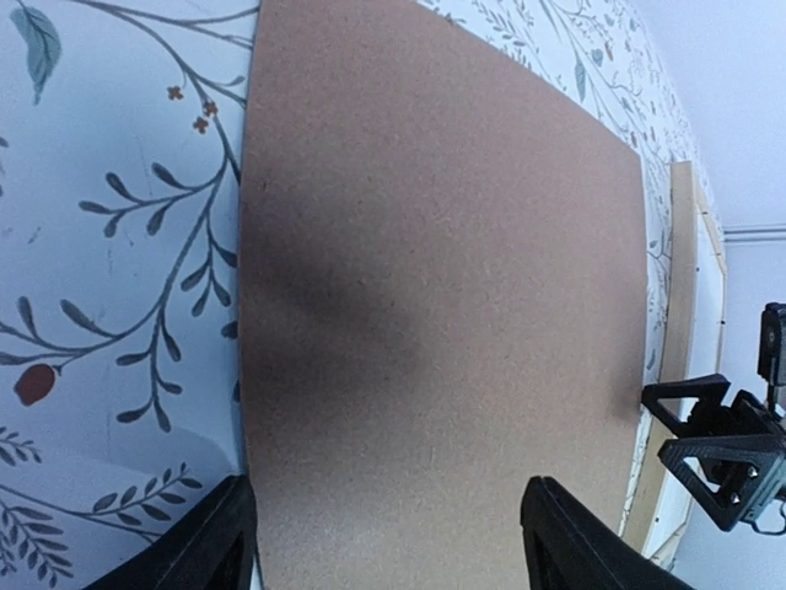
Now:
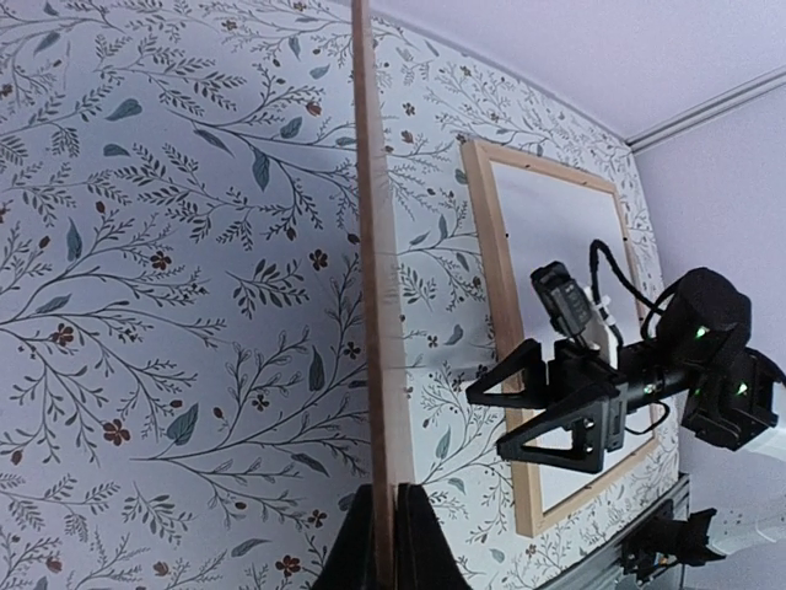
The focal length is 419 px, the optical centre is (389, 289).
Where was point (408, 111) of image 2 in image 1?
[652, 109]
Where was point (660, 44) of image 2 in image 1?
out of view
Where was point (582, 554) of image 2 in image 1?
out of view
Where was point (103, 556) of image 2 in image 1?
out of view
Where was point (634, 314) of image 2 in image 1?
hidden
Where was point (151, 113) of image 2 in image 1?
out of view
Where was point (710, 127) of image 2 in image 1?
out of view
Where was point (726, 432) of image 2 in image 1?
moved
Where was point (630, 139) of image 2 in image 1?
[726, 228]
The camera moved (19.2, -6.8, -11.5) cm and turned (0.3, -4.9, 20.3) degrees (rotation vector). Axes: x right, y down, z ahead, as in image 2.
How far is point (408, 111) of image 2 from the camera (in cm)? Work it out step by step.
Same point in image 1: (652, 109)
Lens distortion: too large to triangulate
Depth ≈ 43.2 cm
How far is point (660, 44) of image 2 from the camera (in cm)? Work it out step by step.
Same point in image 1: out of view, so can't triangulate
Depth ≈ 50.1 cm
